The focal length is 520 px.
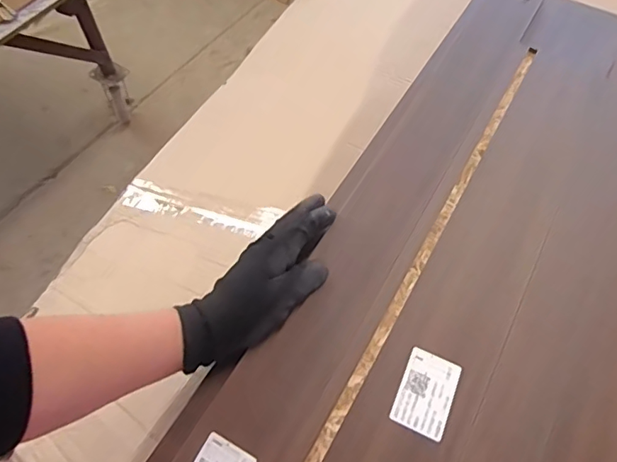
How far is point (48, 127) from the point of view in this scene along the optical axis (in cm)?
163.7

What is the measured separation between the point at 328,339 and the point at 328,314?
0.071ft

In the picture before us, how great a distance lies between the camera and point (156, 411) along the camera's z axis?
0.47 metres

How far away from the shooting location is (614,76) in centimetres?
57.0

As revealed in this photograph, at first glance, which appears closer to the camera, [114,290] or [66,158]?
[114,290]

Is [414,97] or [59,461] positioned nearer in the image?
[59,461]

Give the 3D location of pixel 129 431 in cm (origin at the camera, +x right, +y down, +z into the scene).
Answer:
(-15.4, 17.2, 46.6)

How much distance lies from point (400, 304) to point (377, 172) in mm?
135

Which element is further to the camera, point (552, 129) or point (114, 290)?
point (114, 290)

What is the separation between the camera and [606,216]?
0.49m

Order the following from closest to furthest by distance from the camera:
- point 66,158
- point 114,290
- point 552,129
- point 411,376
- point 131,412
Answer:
1. point 411,376
2. point 131,412
3. point 552,129
4. point 114,290
5. point 66,158

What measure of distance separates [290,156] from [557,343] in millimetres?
399

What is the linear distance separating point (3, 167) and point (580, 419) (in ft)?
5.52

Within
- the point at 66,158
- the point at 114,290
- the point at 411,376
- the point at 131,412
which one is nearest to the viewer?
the point at 411,376

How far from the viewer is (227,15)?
2.06m

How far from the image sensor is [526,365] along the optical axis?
0.42 m

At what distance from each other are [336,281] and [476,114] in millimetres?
252

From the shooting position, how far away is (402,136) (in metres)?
0.53

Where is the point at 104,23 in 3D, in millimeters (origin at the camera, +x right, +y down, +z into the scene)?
(-776, -793, 1901)

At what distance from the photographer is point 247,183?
2.221 ft

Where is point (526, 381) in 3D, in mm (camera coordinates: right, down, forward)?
(171, 116, 416)

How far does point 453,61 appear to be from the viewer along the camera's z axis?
58.9 cm

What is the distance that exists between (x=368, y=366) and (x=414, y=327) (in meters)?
0.05
